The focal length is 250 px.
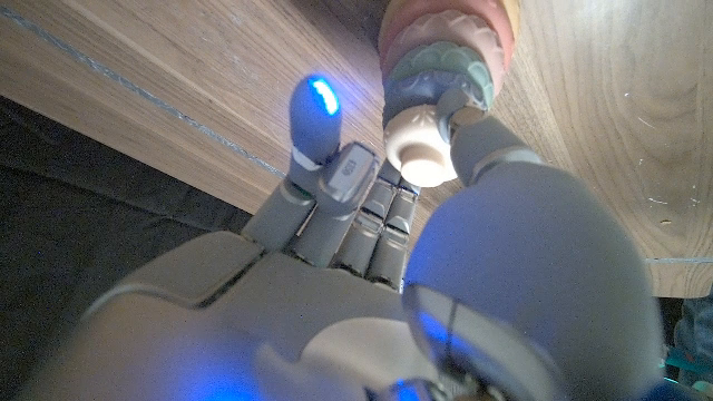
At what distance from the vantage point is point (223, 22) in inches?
8.20

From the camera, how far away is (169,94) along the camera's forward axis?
302 mm

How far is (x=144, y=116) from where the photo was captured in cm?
35.5

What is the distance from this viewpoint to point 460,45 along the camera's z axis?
0.130 meters

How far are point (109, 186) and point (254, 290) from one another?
620 millimetres

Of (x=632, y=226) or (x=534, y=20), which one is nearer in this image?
(x=534, y=20)

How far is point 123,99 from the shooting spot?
33.2 cm

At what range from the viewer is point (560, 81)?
18.7cm

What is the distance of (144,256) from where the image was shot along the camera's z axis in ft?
1.621

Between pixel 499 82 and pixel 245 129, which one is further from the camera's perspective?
pixel 245 129

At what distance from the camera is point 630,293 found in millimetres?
39

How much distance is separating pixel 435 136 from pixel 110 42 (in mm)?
348

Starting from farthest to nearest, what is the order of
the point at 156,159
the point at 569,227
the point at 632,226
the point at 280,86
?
1. the point at 156,159
2. the point at 632,226
3. the point at 280,86
4. the point at 569,227

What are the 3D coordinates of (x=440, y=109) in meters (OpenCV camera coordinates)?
(0.035, -0.040, 0.107)

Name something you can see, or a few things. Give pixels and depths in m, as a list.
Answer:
- cream knob (423,150): 0.122 m

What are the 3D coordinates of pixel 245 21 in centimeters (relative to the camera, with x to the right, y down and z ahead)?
(-9.5, -14.3, 20.4)

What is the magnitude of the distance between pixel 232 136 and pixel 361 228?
1.018ft

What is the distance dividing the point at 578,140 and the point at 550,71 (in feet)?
0.270
